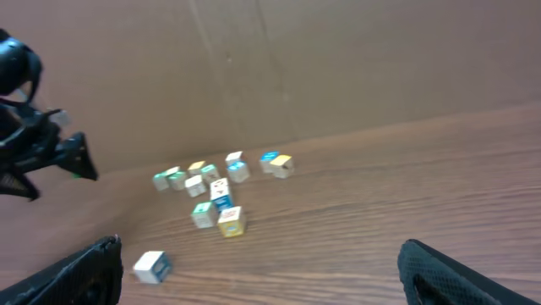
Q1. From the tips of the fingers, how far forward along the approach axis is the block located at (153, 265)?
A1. ~7.6 inches.

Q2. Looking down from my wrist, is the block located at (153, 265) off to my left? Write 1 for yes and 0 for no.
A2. 1

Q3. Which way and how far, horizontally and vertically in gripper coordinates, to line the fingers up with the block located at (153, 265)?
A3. Left 6.0 inches; down 8.5 inches.

